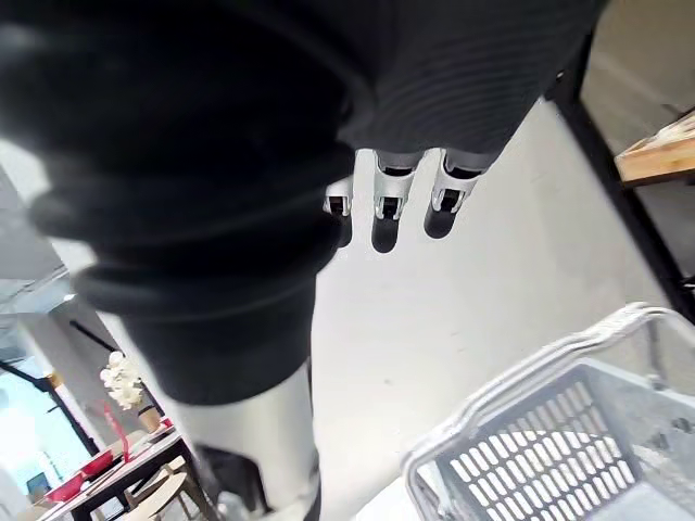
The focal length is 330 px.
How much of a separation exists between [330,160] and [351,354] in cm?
74.8

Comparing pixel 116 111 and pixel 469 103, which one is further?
pixel 469 103

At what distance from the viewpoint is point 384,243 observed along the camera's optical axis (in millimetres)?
215

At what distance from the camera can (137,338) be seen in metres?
0.06

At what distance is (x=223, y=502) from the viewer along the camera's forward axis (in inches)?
3.83

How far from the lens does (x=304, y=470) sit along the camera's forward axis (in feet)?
0.39

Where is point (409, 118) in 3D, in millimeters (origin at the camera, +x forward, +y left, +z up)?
(75, -16, 35)

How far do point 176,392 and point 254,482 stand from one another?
0.04 m

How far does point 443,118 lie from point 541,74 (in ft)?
0.07

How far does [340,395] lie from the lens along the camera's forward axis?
2.522 ft

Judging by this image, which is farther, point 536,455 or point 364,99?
point 536,455

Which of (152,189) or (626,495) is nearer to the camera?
(152,189)

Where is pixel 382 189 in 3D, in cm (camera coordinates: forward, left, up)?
(17.2, -2.3, 4.4)

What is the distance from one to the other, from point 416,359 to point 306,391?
2.406 ft

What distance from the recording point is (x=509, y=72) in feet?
0.21

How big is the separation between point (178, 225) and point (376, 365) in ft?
2.52

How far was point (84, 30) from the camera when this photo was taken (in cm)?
3.7

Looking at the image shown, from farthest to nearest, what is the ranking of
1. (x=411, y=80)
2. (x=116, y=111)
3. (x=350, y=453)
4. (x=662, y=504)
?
(x=350, y=453) → (x=662, y=504) → (x=411, y=80) → (x=116, y=111)

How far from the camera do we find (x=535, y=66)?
6.5 centimetres

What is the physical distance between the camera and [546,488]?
0.43 m

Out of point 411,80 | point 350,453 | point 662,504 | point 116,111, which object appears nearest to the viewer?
point 116,111

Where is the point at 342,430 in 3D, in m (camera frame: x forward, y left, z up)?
(0.763, -0.008, -0.364)

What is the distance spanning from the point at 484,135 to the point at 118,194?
84 millimetres
